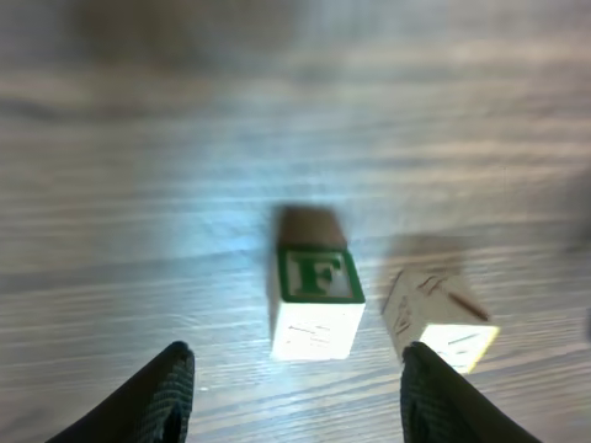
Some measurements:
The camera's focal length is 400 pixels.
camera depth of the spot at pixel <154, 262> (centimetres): 15.4
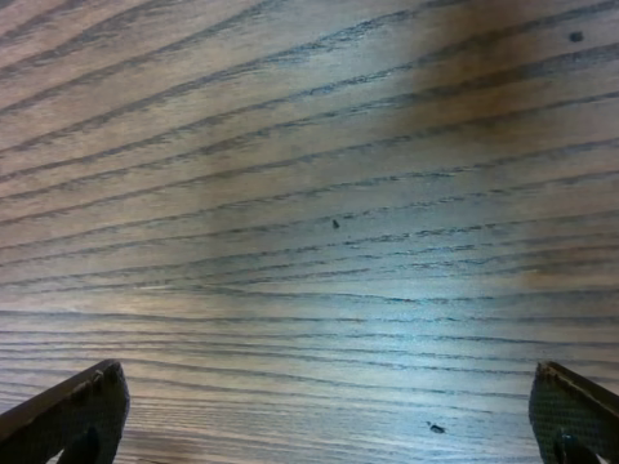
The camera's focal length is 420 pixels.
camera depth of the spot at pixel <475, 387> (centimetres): 12.8
